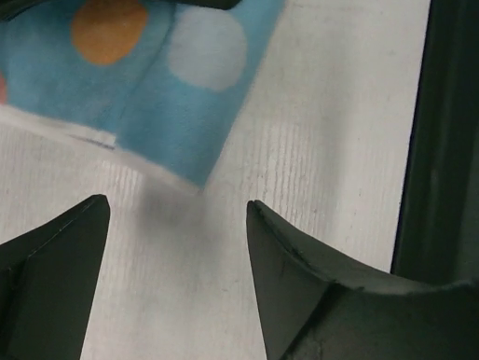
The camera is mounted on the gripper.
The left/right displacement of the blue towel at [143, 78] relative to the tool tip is 0.021 metres left.
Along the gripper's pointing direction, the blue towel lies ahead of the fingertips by 0.084 metres.
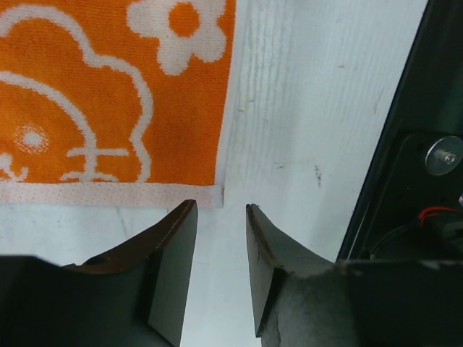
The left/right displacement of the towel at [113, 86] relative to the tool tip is 0.060 metres left.
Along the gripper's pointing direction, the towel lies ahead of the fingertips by 0.054 metres.
